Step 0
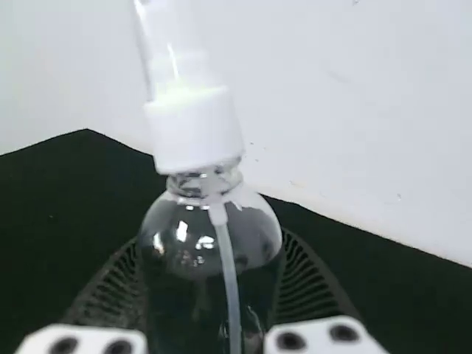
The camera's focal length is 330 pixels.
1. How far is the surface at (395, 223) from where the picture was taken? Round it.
10 inches
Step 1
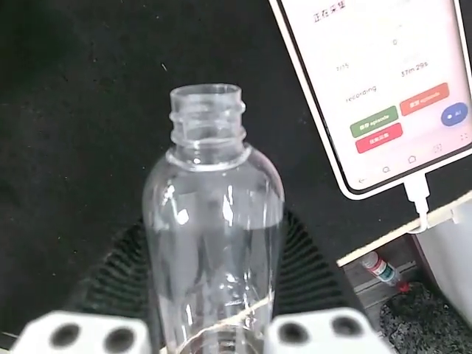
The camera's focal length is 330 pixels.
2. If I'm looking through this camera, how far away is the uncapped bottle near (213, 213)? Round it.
4 inches
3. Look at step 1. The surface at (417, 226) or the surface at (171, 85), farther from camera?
the surface at (417, 226)
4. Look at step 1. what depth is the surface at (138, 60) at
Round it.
6 inches
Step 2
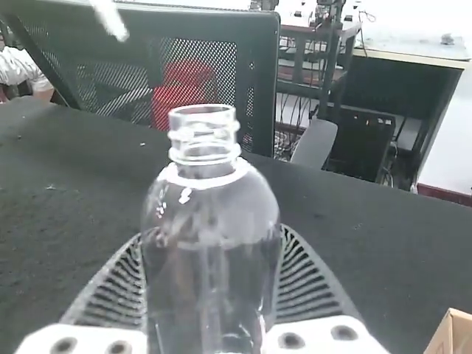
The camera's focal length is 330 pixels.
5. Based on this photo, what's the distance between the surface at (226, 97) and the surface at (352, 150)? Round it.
48 inches
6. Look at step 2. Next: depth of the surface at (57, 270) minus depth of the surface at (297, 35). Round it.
-41 inches
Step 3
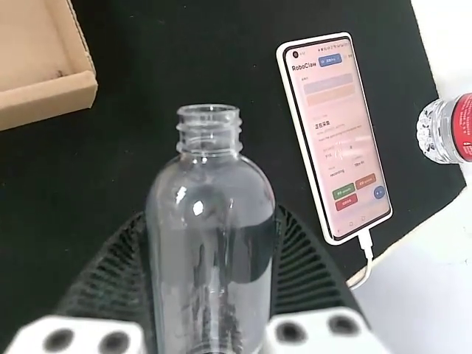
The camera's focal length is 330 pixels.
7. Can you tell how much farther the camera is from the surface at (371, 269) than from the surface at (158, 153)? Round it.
3 inches
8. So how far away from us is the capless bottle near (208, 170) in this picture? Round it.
4 inches
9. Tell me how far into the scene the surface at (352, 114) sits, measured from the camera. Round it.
11 inches
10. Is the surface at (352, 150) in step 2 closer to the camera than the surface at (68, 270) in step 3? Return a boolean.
false
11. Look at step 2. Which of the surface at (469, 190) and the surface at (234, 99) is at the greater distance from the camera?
the surface at (469, 190)
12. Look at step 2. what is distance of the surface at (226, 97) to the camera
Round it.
22 inches
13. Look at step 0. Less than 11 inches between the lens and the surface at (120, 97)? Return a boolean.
false
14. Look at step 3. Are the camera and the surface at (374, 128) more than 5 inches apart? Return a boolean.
true
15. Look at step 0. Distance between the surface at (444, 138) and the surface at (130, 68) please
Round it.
12 inches
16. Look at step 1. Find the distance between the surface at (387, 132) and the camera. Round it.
7 inches
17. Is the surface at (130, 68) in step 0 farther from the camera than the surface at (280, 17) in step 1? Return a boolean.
true
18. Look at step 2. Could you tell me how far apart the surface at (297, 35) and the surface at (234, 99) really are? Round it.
37 inches
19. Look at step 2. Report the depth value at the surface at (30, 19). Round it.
22 inches
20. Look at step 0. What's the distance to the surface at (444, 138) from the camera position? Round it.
9 inches
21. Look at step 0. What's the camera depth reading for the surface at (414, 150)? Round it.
9 inches
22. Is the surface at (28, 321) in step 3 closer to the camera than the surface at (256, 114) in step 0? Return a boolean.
true
